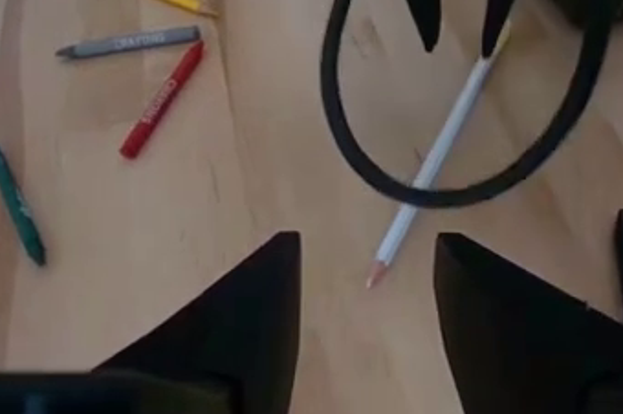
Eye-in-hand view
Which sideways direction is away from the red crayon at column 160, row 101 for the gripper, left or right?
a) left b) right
b)
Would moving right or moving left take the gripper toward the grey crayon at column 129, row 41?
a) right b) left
b)
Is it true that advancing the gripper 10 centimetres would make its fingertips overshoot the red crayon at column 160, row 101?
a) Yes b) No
b)
